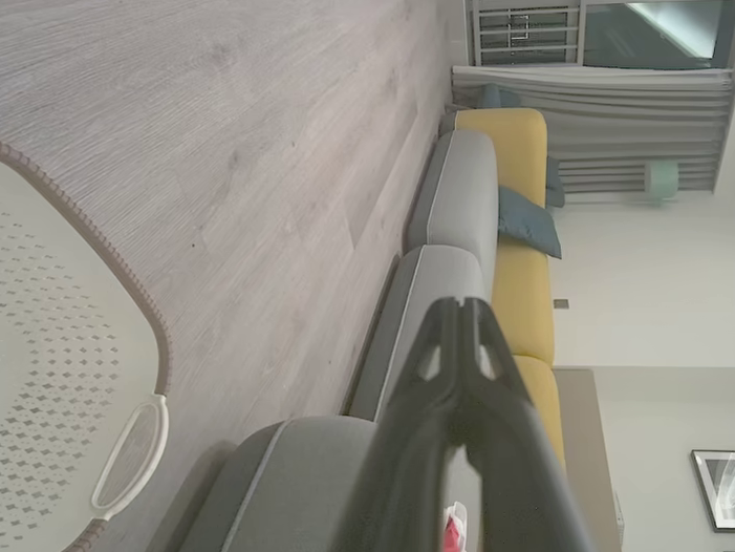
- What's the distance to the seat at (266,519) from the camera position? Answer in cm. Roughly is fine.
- 74cm
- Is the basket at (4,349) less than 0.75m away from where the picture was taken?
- yes
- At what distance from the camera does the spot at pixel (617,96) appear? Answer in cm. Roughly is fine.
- 374cm
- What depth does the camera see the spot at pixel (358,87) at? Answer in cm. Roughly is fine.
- 167cm
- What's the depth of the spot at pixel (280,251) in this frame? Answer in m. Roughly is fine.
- 1.16m
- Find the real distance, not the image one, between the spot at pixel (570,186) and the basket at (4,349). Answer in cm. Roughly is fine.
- 435cm
